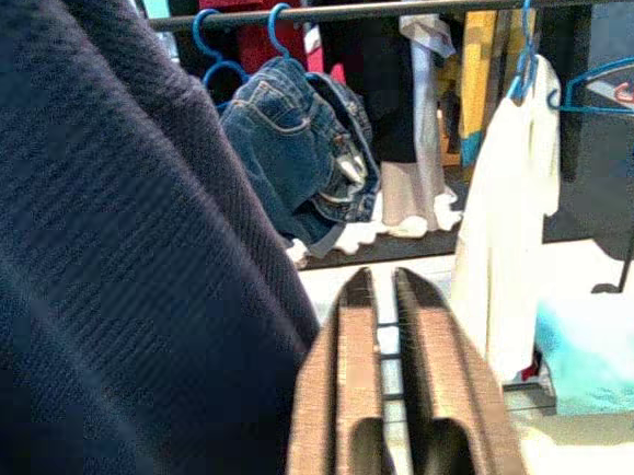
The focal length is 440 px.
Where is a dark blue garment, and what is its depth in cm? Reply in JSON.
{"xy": [300, 136], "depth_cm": 53.9}
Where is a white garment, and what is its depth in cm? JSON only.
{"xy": [515, 188], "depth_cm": 63.7}
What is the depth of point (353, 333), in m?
0.078
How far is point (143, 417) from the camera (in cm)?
8.2
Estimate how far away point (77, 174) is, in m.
0.068
